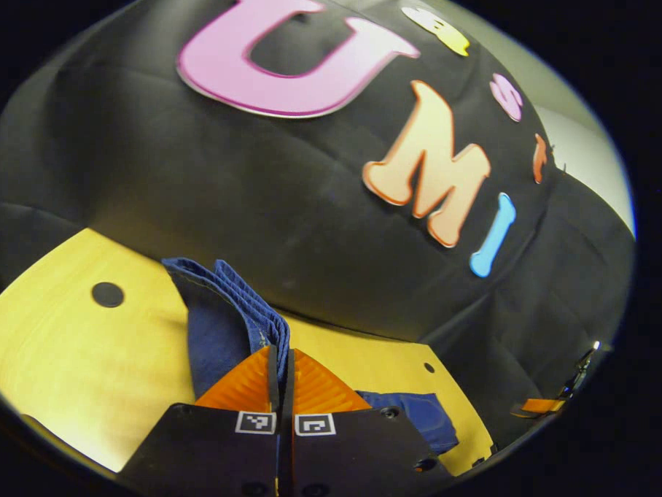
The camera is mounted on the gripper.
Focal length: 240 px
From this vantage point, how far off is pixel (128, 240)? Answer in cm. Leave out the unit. 31.2
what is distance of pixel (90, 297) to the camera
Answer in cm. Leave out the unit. 18.5
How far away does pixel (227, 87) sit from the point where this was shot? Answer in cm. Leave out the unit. 23.4
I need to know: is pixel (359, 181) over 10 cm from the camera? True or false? True
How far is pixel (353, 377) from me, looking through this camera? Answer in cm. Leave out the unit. 38.9
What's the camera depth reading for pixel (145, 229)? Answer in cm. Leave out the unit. 31.2
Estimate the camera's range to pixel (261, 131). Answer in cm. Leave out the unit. 28.6
